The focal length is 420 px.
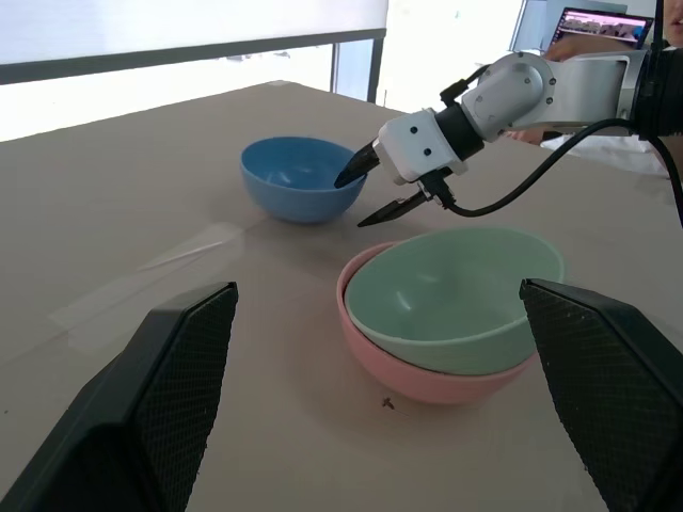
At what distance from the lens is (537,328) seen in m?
0.096

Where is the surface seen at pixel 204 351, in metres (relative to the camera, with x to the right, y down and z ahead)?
(-0.026, 0.018, 0.080)

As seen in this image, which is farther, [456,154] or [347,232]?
[347,232]

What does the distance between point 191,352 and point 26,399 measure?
267 millimetres

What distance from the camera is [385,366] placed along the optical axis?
24.8 cm

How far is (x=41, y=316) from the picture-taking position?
321 mm

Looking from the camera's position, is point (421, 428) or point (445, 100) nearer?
point (421, 428)

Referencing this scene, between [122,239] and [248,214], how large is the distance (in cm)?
12.7

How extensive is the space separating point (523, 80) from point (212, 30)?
824 mm

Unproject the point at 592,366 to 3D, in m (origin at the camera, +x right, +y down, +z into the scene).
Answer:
(0.044, 0.019, 0.074)

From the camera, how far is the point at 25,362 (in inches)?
11.26

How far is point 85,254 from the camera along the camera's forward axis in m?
0.386

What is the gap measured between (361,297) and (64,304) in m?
0.239

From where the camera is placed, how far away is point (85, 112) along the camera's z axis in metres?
0.837

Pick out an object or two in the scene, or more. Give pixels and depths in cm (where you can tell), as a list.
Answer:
- laptop (603,21)
- pink bowl (428,378): 23.6 cm

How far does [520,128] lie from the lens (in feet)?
1.108

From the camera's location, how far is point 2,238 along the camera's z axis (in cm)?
39.7
